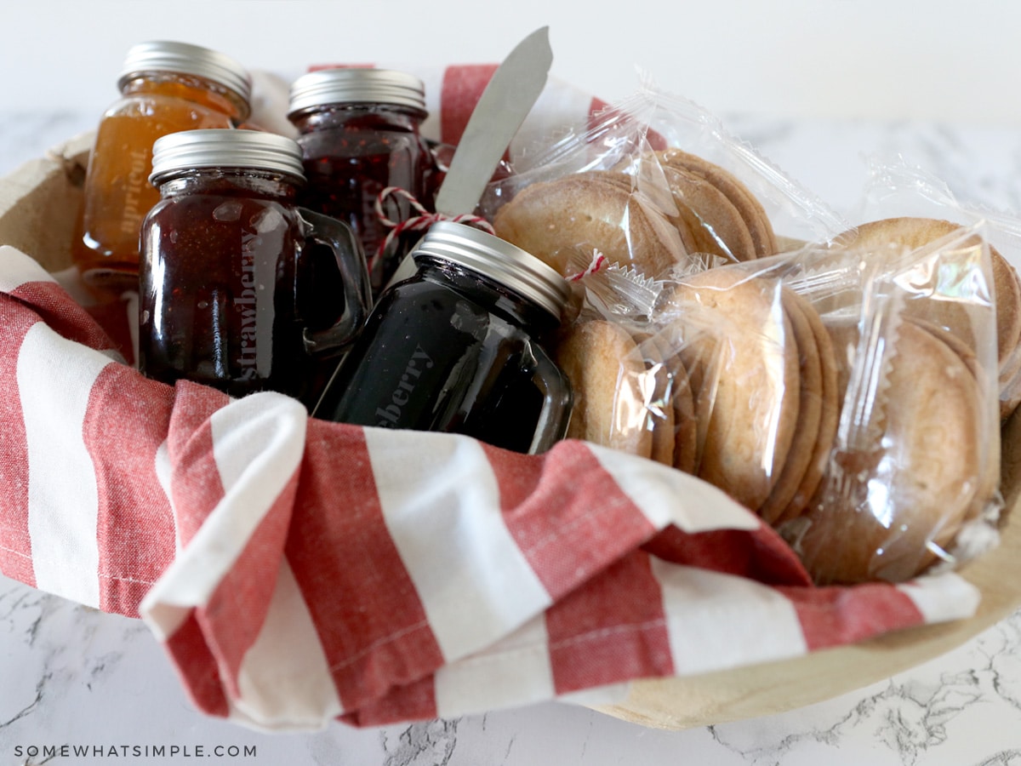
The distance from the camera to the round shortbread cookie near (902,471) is 14.1 inches.
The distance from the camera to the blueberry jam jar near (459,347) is 15.7 inches.
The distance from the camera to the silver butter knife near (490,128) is 19.5 inches.
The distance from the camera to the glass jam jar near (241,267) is 16.3 inches.
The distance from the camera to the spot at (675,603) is 13.0 inches.
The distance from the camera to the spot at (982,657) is 17.8 inches.
